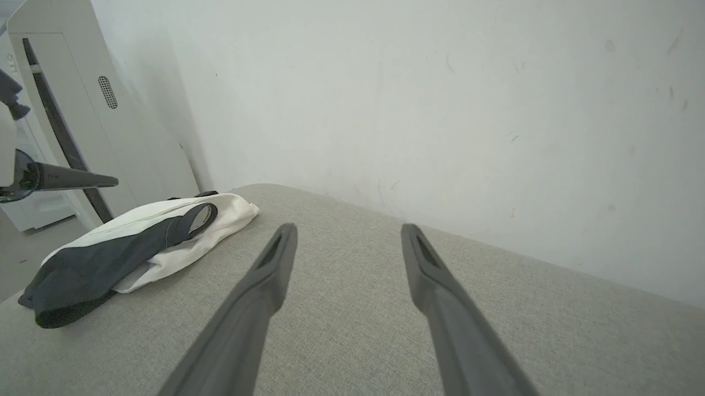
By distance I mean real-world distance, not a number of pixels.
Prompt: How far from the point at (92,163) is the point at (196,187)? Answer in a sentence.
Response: The estimated distance from the point at (92,163) to the point at (196,187) is 36 centimetres.

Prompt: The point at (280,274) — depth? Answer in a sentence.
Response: The camera is separated from the point at (280,274) by 9 centimetres.

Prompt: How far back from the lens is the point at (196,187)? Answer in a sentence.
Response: The point at (196,187) sits 106 centimetres from the camera.

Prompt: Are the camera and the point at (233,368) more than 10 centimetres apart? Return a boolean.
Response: False

